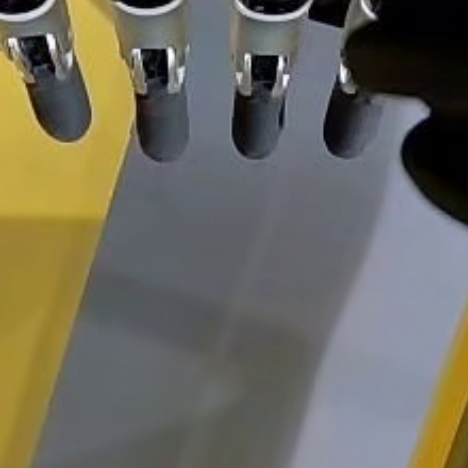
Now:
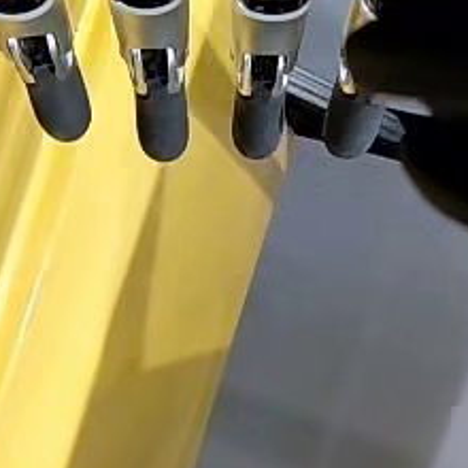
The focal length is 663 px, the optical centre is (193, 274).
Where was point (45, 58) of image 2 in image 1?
on the gripper
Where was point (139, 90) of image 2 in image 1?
on the gripper
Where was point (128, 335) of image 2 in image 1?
out of view
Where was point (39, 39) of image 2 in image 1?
on the gripper
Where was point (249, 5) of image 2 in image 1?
on the gripper
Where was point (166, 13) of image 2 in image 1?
on the gripper
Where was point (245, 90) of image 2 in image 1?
on the gripper
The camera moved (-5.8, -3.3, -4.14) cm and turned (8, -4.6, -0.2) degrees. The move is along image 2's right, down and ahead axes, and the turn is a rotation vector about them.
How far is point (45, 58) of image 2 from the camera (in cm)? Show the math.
In image 1: it moves with the camera, so can't triangulate
Estimated depth: about 14.1 cm
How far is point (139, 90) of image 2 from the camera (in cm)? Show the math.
In image 1: it moves with the camera, so can't triangulate
Estimated depth: about 16.4 cm
